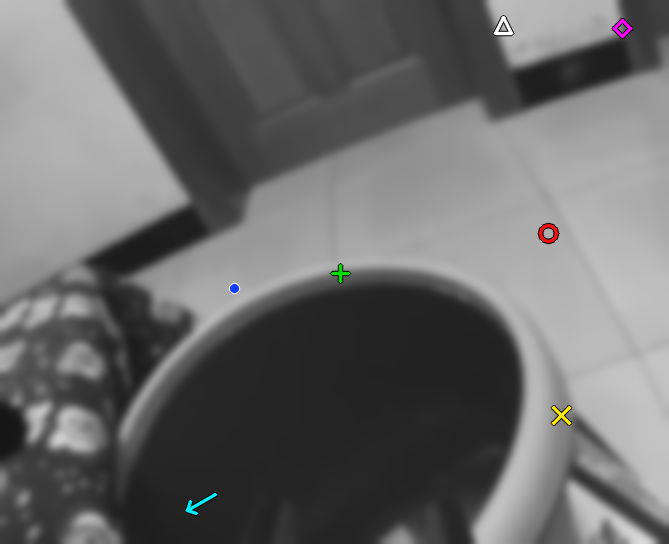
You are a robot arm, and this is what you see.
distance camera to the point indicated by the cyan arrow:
13.5 in.
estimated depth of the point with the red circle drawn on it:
45.9 in.
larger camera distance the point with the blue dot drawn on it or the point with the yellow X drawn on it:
The point with the blue dot drawn on it.
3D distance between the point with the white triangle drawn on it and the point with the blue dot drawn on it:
39.0 in.
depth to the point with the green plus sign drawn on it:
13.5 in.
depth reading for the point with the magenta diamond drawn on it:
58.5 in.
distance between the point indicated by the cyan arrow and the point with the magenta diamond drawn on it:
65.8 in.
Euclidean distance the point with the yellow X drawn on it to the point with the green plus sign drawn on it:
6.6 in.
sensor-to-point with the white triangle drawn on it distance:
59.2 in.
